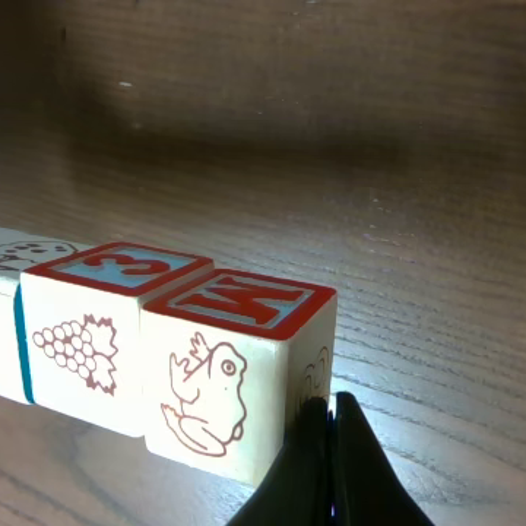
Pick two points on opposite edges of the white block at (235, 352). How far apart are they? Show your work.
True size: about 4.2 cm
Opposite edges: (224, 475), (243, 272)
Size in pixels = sqrt((243 - 224)^2 + (475 - 272)^2) = 204 px
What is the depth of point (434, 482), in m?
0.188
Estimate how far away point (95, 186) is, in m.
0.206
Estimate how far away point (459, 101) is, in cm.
17.2
